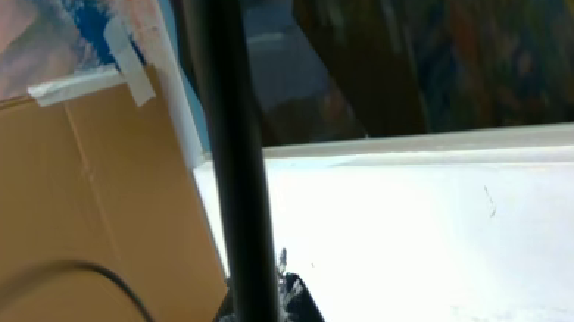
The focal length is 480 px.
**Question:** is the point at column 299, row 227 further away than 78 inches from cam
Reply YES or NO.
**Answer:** NO

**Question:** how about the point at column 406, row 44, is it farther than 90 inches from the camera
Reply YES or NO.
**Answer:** NO

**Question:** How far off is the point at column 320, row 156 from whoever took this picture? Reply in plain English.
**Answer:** It's roughly 29.8 inches from the lens.

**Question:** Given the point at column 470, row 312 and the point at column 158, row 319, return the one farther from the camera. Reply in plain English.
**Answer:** The point at column 158, row 319 is the more distant one.

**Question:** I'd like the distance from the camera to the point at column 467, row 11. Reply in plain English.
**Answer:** Looks like 70.8 inches.

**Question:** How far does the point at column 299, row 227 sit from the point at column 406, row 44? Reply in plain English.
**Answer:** About 37.9 inches apart.

